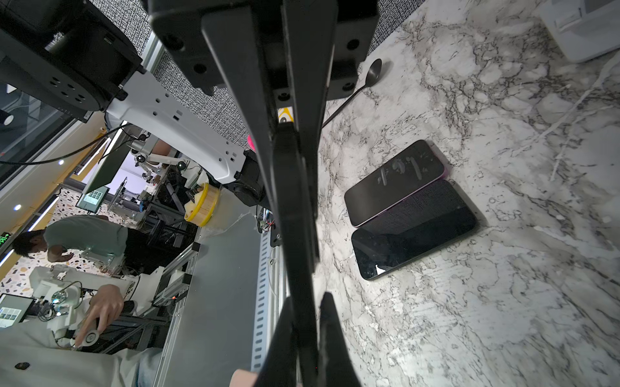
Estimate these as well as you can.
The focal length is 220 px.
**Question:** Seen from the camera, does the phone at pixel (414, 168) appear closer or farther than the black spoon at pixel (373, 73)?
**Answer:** Closer

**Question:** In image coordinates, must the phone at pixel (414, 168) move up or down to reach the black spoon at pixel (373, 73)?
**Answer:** Up

